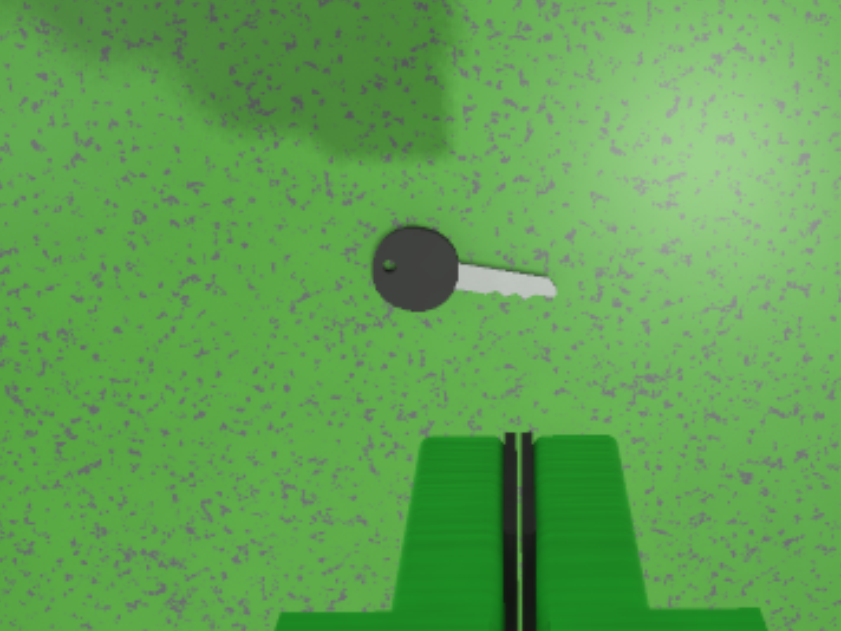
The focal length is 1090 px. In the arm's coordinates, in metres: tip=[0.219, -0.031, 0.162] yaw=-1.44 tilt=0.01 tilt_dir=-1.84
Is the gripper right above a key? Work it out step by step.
Key: at (440, 272)
Going straight down, the gripper lands at: (509, 234)
Error right in the picture ≈ -0.021 m
Error up in the picture ≈ -0.010 m
Picture right, in the arm's axes = (cos(yaw), sin(yaw)) = (cos(-1.44), sin(-1.44)) = (0.130, -0.991)
Picture up, in the arm's axes = (-sin(yaw), cos(yaw)) = (0.991, 0.130)
Move = error right * picture right + error up * picture up = -0.021 * (0.130, -0.991) + (-0.010) * (0.991, 0.130) = (-0.013, 0.020) m
Target = tip + move = (0.219, -0.031) + (-0.013, 0.020) = (0.206, -0.011) m
Distance to move = sqrt((-0.013)^2 + 0.020^2) = 0.024 m
Lined up (within 0.02 m)? 0.024 >= 0.02, so no
